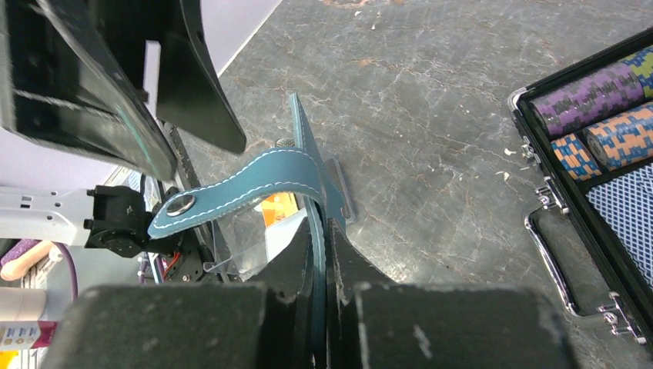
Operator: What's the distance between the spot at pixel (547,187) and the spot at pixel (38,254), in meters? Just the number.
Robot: 1.045
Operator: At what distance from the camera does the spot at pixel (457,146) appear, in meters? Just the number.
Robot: 0.359
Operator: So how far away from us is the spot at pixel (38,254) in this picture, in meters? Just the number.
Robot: 0.806
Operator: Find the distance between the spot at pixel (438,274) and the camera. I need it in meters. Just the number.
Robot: 0.330
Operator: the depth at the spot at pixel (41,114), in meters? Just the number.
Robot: 0.161
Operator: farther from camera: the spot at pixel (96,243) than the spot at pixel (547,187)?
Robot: yes
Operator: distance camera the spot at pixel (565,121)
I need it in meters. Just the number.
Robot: 0.275
